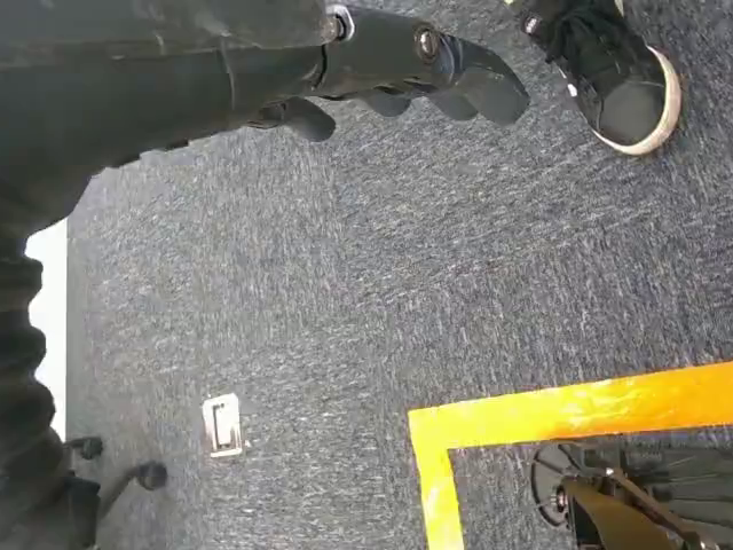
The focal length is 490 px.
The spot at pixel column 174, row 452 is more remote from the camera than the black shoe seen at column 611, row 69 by 25.6 inches.
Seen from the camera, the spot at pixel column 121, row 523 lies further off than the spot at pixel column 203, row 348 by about 7.8 inches.
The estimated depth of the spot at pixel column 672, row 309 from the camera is 18.4 inches.
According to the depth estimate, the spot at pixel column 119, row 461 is 49.9 inches from the camera.
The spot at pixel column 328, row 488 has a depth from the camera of 31.1 inches.
